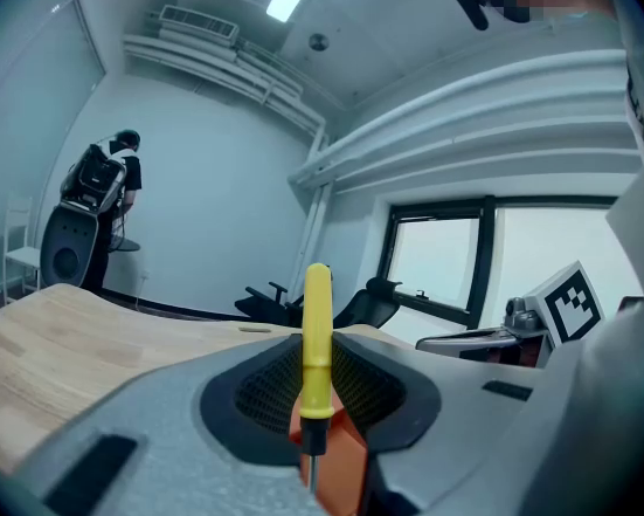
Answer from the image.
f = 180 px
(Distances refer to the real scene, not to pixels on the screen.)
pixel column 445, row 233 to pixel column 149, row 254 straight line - 2.880 metres
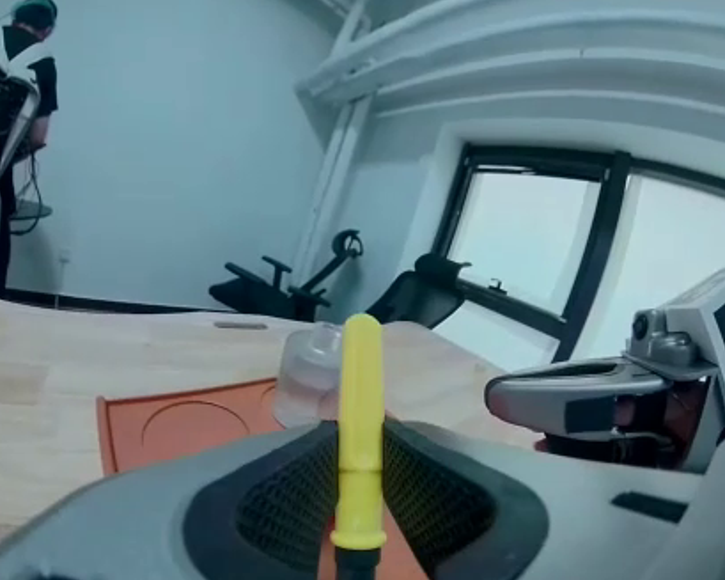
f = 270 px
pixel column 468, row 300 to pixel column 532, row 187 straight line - 0.746 metres
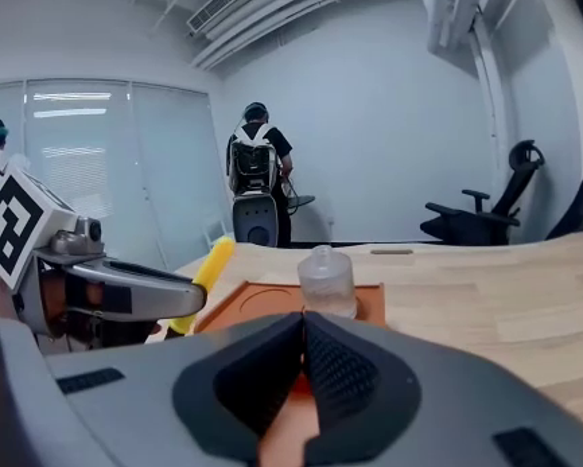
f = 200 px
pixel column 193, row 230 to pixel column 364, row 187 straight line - 2.019 metres
